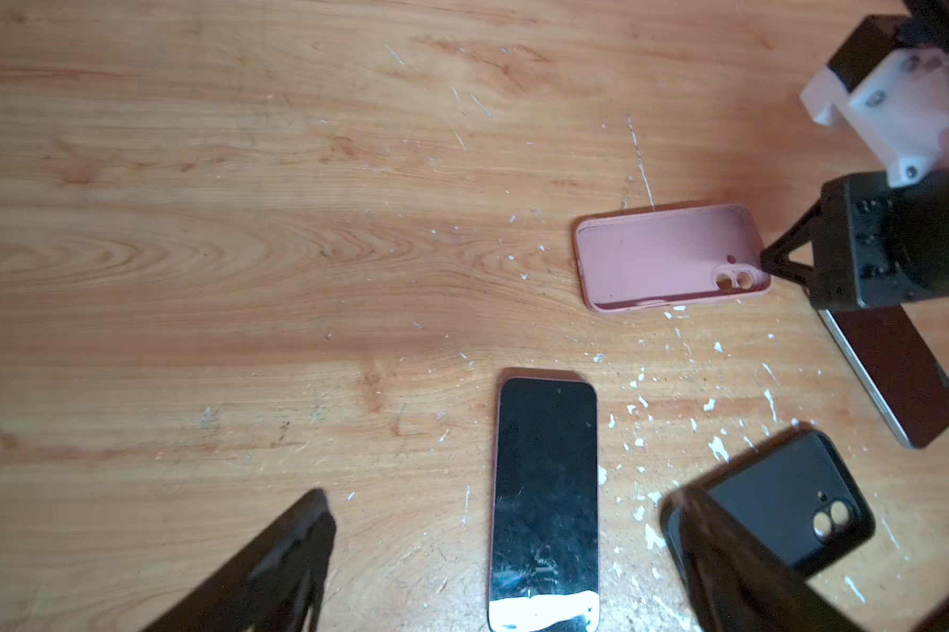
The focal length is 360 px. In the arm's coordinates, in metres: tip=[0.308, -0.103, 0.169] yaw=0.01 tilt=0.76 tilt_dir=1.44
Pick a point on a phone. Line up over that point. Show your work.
Phone: at (545, 494)
Spot straight below the gripper: (467, 454)
Gap right in the picture ≈ 0.053 m
Gap up in the picture ≈ -0.024 m
Picture right, in the arm's axes = (cos(yaw), sin(yaw)) = (cos(0.01), sin(0.01)) = (1.000, 0.010)
Picture up, in the arm's axes = (-sin(yaw), cos(yaw)) = (-0.010, 1.000)
Move = gap right × picture right + gap up × picture up = 0.053 × (1.000, 0.010) + (-0.024) × (-0.010, 1.000) = (0.053, -0.023) m
New position = tip + move = (0.308, -0.103) + (0.053, -0.023) = (0.361, -0.126) m
Length of the move = √(0.053² + (-0.023)²) = 0.058 m
Lined up already (within 0.02 m)? 0.058 ≥ 0.02, so no
